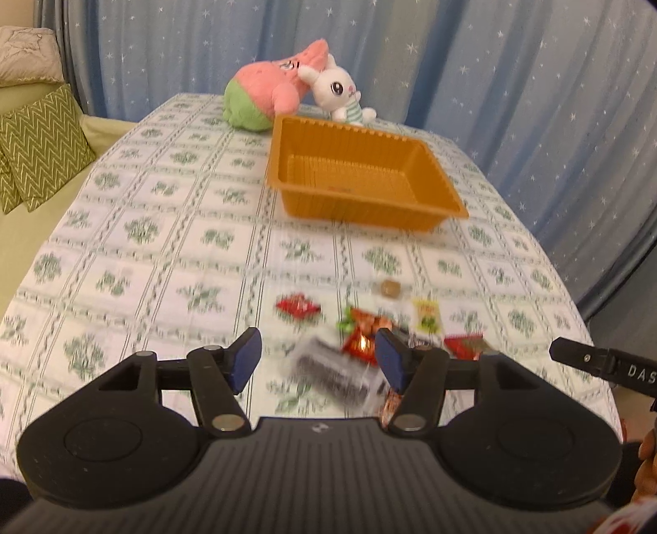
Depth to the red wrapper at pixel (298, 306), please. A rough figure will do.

29 centimeters

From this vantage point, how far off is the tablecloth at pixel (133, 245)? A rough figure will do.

31 centimeters

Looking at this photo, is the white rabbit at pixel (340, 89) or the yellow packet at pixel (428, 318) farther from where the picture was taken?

the white rabbit

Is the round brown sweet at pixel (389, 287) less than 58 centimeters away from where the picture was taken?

yes

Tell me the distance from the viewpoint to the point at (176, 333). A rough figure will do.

26 centimeters

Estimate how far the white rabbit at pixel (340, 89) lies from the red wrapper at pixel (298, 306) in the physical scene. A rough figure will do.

46 centimeters

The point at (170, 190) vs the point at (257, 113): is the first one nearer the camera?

yes

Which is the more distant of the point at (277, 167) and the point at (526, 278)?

the point at (526, 278)

